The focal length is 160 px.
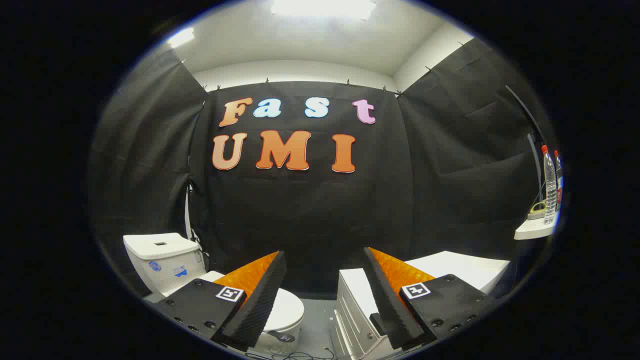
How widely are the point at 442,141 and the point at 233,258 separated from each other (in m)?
1.85

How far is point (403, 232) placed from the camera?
988 millimetres

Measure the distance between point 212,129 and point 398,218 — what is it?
1.73m

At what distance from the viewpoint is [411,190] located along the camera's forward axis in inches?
40.19

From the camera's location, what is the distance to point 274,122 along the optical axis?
1.10 m

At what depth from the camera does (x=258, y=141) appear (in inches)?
42.63

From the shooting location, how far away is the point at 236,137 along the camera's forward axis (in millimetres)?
1086

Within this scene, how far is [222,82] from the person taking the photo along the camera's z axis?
4.047 ft

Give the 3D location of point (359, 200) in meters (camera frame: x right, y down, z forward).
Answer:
(0.230, 0.133, 1.034)

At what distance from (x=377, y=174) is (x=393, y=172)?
123 mm

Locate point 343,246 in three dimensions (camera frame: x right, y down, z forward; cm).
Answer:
(12.8, 49.2, 100.3)

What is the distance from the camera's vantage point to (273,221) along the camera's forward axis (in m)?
1.03

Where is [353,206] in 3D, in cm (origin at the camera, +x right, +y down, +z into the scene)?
(18.6, 17.7, 103.1)

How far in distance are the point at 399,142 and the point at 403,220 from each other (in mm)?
649

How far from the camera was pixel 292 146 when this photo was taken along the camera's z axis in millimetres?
1070

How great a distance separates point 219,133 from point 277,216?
94.8 centimetres

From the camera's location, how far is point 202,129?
1.07m

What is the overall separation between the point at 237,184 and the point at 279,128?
55.7 cm
